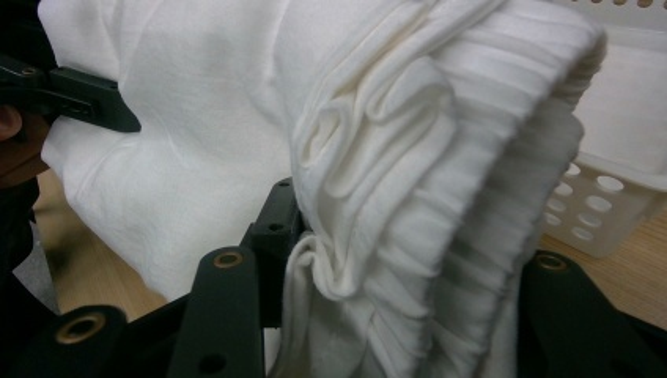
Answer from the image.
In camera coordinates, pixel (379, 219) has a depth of 2.4 in.
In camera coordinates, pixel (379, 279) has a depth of 2.5 in.
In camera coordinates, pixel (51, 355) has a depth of 2.0 in.
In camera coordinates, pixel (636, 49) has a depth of 9.6 in.
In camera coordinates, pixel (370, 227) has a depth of 2.4 in.
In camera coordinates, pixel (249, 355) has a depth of 1.9 in.
